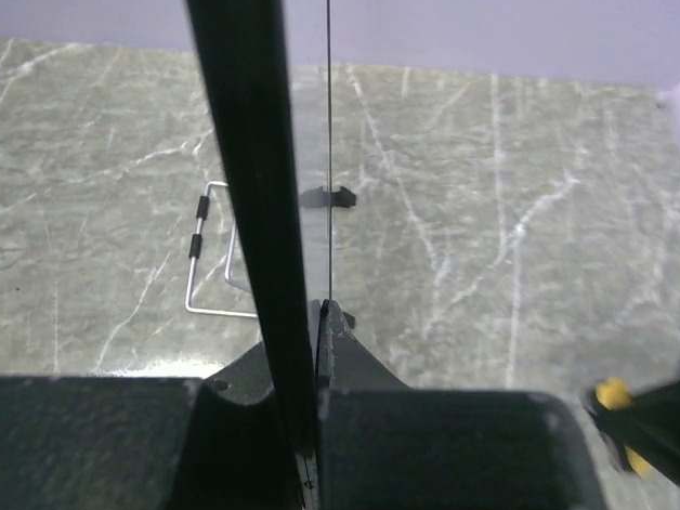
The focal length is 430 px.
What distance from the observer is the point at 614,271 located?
0.59 meters

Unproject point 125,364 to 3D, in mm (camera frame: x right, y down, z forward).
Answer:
(-206, 105, 401)

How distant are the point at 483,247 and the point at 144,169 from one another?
0.42 metres

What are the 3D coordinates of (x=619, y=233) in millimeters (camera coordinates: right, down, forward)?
(408, -32, 616)

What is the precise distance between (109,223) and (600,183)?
0.68 m

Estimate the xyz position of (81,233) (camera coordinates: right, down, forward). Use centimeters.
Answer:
(-26.9, -2.3, 43.5)

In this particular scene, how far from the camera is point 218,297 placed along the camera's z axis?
445mm

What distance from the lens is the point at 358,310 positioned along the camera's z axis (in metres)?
0.48

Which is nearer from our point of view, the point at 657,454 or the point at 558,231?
the point at 657,454

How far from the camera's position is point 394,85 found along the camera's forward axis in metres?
0.62

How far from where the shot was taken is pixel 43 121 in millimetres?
470

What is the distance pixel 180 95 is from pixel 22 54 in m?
0.18

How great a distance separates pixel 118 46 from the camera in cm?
53.0

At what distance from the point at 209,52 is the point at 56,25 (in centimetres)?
61.0

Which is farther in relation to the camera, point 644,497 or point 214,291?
point 644,497

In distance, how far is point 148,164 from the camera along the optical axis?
0.48m

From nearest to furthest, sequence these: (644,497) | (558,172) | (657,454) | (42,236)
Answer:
1. (657,454)
2. (42,236)
3. (644,497)
4. (558,172)

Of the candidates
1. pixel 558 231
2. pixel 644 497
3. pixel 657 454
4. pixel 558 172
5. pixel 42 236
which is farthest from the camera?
pixel 558 172

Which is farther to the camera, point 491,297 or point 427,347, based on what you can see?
point 491,297

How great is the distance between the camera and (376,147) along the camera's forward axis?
0.57 metres

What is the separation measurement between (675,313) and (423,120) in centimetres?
44.1

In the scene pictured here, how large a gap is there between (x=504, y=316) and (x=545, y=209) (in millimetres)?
184

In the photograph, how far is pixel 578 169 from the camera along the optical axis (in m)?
0.64
